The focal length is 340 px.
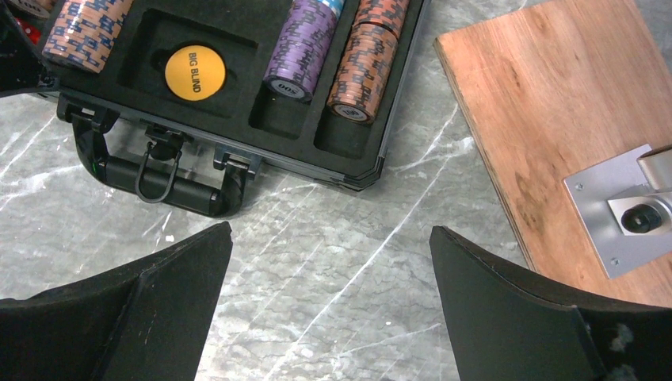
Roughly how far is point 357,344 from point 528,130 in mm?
253

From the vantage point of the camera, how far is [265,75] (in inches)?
10.24

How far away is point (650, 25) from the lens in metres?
0.372

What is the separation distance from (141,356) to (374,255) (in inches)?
9.35

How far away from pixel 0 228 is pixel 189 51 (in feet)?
0.701

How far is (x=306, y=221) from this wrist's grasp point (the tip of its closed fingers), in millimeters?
160

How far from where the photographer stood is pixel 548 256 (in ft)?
1.019

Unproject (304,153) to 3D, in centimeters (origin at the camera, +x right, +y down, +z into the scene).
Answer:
(-2.8, -2.7, 26.1)

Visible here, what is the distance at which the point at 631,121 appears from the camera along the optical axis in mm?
338

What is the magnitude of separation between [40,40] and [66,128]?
0.074 meters

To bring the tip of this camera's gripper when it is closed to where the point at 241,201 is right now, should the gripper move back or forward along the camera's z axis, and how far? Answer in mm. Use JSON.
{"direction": "forward", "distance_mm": 130}

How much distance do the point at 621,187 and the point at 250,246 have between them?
1.153ft

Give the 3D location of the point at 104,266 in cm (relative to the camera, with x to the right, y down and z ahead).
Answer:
(-19.9, 6.5, 28.5)

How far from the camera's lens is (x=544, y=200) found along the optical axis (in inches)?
12.50

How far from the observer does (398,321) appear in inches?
11.87

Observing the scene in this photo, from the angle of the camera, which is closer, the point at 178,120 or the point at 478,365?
the point at 478,365

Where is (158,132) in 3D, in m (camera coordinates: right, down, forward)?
(-0.137, -0.042, 0.255)

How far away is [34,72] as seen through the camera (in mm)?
221

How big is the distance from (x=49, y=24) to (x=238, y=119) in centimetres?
15.8

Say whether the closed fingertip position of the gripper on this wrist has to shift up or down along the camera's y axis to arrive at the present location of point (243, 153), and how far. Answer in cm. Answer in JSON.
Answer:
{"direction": "up", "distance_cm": 4.5}

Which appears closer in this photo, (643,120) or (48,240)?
(48,240)

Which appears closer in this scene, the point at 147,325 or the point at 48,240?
the point at 147,325

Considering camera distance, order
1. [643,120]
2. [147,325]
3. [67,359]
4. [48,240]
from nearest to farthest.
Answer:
[67,359] → [147,325] → [48,240] → [643,120]

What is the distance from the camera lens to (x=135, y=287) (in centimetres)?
8.2

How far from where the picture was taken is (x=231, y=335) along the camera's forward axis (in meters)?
0.287

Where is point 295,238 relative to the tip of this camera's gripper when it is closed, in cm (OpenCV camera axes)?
(-3.5, 2.5, 15.4)

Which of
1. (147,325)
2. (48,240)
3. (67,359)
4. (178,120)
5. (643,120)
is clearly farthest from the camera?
(643,120)
